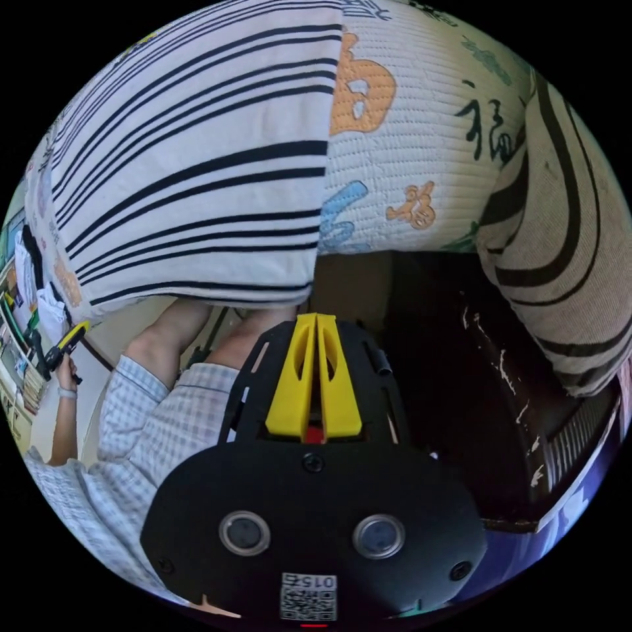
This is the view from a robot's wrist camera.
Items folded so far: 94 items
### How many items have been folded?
94 items have been folded so far.

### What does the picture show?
A fisheye view from a black gripper with yellow fingers shows striped fabric, a quilted cover with printed characters and a person in checked clothing.

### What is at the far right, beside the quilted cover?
It is a beige cushion-like item with dark curved stripes.

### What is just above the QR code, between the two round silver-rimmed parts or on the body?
The gripper's black body

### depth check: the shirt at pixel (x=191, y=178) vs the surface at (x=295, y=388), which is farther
shirt at pixel (x=191, y=178)

